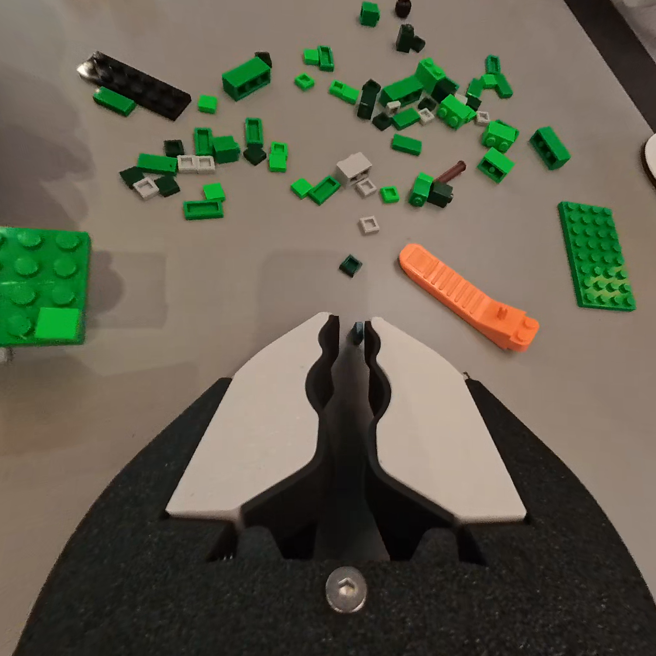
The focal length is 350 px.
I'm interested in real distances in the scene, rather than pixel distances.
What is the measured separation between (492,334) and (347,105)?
5.93 inches

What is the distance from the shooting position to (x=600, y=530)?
0.183 feet

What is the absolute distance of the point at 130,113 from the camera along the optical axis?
18.3 centimetres

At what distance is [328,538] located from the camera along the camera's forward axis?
0.419 ft

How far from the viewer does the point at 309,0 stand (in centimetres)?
23.1

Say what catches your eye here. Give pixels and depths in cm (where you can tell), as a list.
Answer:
- light green tile (57,322): 9.5 cm
- small dark green tile (357,332)
- grey table (203,381)
- orange brick separator (466,297): 16.5 cm
- black plate (135,84): 18.5 cm

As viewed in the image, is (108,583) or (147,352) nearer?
(108,583)

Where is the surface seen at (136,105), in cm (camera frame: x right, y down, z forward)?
(-9.2, -10.7, 18.5)

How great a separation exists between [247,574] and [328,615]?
0.013m

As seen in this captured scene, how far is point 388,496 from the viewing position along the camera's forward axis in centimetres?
6.7

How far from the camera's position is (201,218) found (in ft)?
0.548

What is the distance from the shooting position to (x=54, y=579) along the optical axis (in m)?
0.055

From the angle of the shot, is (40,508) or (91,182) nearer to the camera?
(40,508)

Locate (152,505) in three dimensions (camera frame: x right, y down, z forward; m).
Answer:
(-0.031, 0.032, 0.064)

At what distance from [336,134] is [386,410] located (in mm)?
168

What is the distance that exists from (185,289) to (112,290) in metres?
0.028

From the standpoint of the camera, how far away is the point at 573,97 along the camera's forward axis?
0.774 ft

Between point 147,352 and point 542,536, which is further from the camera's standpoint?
point 147,352
